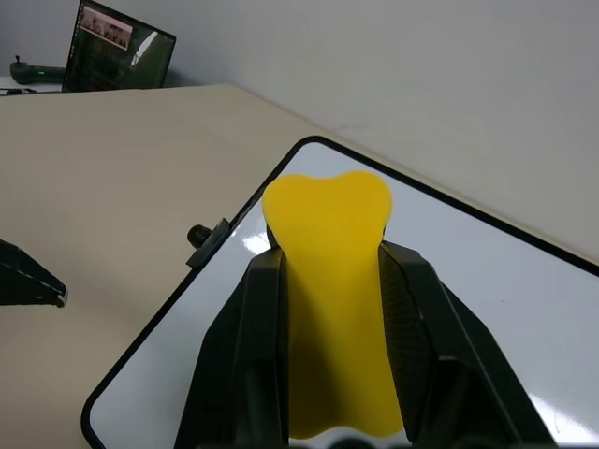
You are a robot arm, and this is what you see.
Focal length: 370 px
Prompt: how far is it the surface at (394, 281) to the surface at (332, 327)
Answer in centimeters. Tell me briefly.
Response: approx 2.0 cm

Prompt: How far into the scene is the surface at (321, 231), counting from the camera? Answer in centimeters. Tell me briefly.
Response: Depth: 10.0 cm.

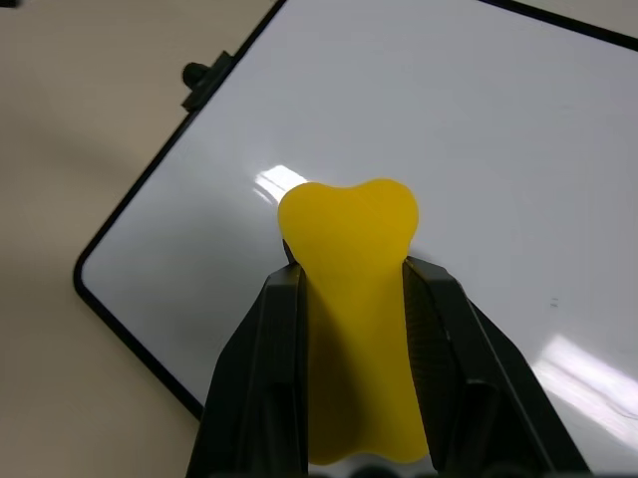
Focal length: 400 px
Prompt: how far is it the surface at (328, 257) to the surface at (86, 281)
Answer in centimeters. Tell me briefly.
Response: approx 12.4 cm

Prompt: How far into the scene is the surface at (86, 281), counting from the camera? Answer in centimeters. Tell me briefly.
Response: Depth: 16.7 cm.

